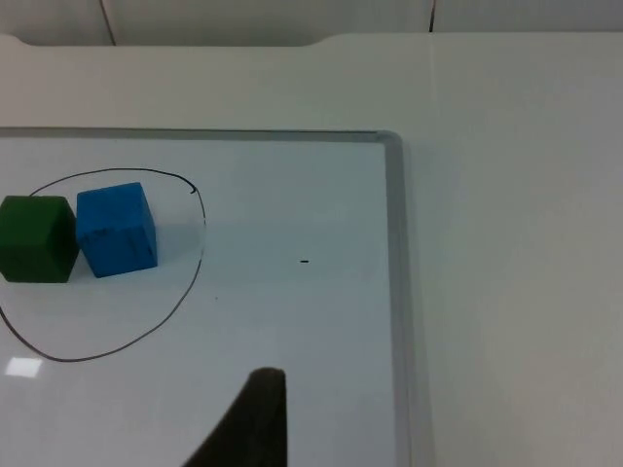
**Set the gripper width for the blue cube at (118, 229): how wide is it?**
It's about 2.4 in across.

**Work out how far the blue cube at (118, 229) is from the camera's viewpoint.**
I'd say 17.4 in.

